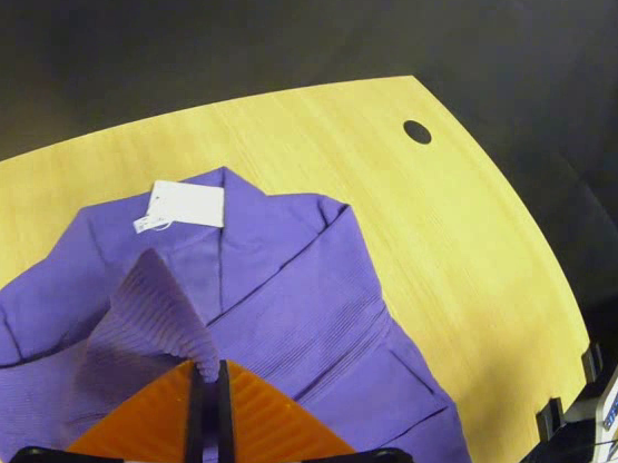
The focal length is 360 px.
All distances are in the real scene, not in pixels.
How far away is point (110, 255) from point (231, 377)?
0.272m

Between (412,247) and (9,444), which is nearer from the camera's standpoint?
(9,444)

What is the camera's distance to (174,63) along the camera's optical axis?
0.349 metres

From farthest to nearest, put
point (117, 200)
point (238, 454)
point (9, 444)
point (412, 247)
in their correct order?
point (412, 247)
point (117, 200)
point (9, 444)
point (238, 454)

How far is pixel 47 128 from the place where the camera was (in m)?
0.336

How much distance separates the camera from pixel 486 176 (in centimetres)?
60.5

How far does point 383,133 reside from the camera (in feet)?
1.854

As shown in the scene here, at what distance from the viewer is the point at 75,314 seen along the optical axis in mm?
288

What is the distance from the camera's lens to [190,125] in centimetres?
45.6

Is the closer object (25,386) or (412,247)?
(25,386)

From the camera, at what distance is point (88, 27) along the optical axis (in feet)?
0.748

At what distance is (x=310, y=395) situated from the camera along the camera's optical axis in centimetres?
32.5

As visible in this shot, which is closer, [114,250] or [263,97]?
[114,250]

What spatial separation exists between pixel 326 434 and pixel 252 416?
0.026 m

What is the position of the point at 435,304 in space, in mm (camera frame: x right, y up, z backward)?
(169, -105, -436)

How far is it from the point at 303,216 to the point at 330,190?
0.225ft

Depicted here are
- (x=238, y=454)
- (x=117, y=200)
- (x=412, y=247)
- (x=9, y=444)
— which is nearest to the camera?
(x=238, y=454)

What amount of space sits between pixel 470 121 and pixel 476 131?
3.5 cm

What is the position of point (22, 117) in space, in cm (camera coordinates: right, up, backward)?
(-31.9, 15.4, -29.2)

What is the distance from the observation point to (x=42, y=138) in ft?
1.146

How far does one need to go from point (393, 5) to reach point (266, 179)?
1.104 feet

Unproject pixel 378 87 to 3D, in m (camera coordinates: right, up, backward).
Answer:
(0.148, 0.307, -0.632)

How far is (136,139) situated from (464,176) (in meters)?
0.531
